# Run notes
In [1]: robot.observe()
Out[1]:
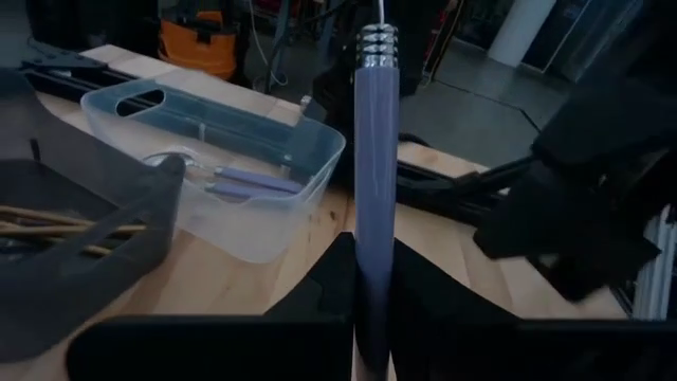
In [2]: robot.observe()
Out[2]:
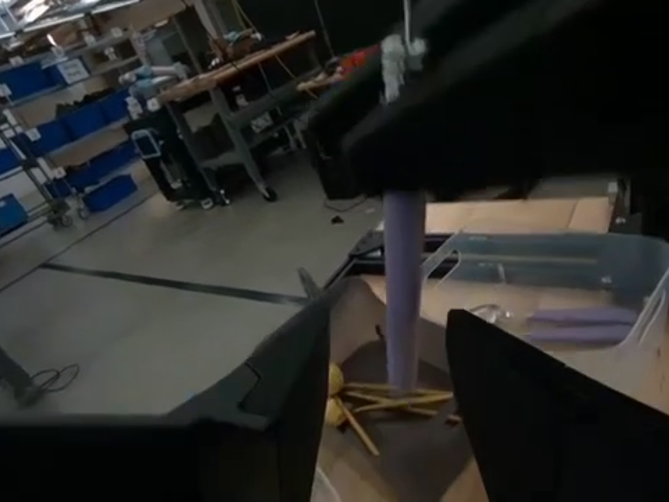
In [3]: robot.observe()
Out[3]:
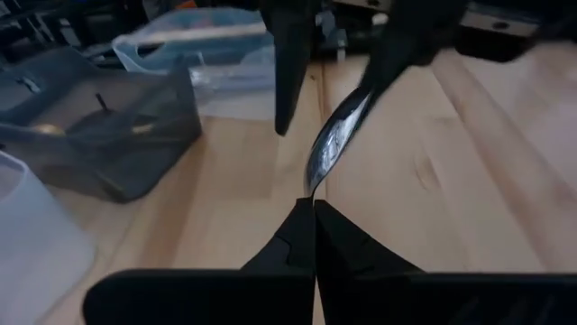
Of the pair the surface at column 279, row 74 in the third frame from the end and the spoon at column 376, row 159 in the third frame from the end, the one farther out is the surface at column 279, row 74 in the third frame from the end.
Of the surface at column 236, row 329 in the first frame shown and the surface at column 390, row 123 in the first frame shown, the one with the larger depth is the surface at column 390, row 123 in the first frame shown.
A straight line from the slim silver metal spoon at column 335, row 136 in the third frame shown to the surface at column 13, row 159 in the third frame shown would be 19.4 centimetres long.
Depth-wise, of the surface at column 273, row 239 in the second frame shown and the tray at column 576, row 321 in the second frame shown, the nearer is the tray at column 576, row 321 in the second frame shown.
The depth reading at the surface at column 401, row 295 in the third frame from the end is 7.8 centimetres.
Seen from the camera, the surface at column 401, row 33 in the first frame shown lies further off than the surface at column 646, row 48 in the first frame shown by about 19.7 centimetres.
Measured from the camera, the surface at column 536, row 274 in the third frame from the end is 38.6 centimetres away.
